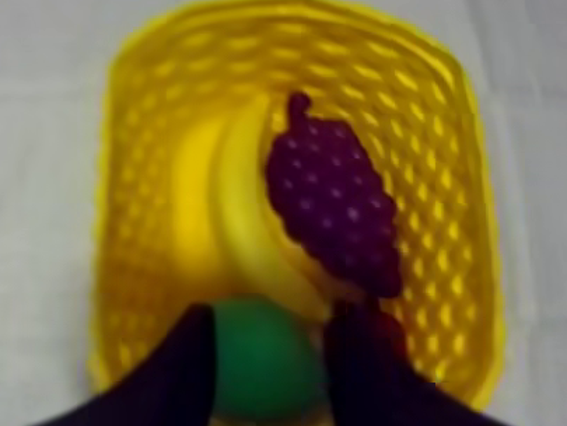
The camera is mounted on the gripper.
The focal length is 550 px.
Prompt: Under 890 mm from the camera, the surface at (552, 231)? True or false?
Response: true

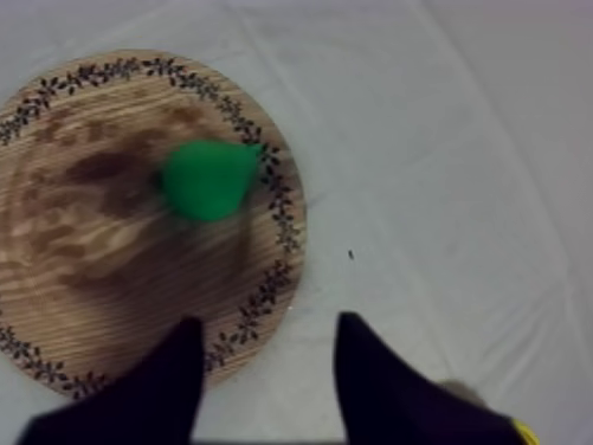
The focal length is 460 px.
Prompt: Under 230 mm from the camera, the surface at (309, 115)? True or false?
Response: false

